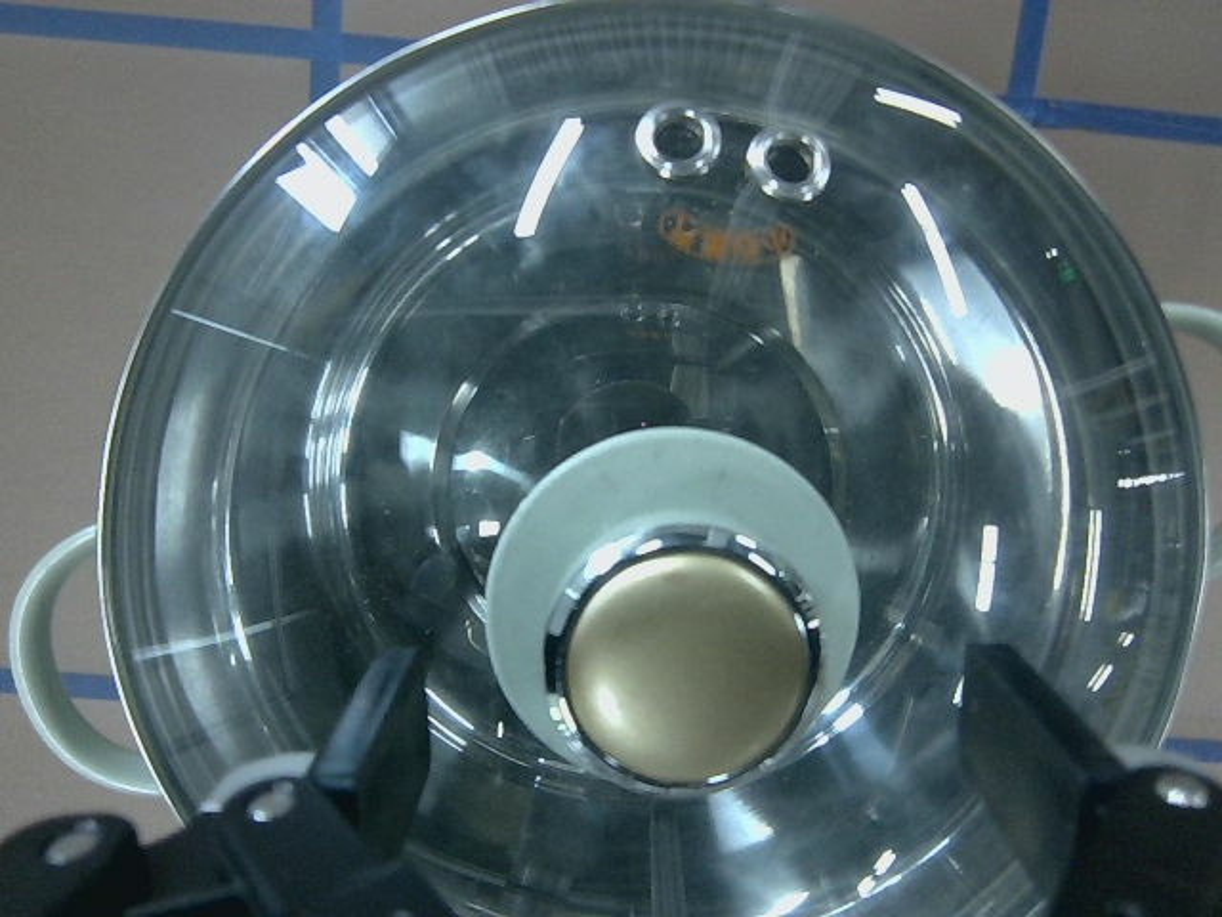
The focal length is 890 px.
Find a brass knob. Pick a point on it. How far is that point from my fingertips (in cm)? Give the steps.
Where the fingertips would meet: at (690, 672), depth ≈ 15.9 cm
Brass knob: at (684, 669), depth ≈ 13.8 cm
Forward = object depth − fingertip depth = 13.8 − 15.9 = -2.1 cm
Right of the fingertips ≈ -0.3 cm
Down from the fingertips ≈ -0.6 cm
Total distance = √(forward² + right² + down²) = √((-2.1)² + (-0.3)² + (-0.6)²) = 2.2 cm
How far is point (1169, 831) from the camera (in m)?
0.09
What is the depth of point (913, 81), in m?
0.18
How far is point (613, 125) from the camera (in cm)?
19.3
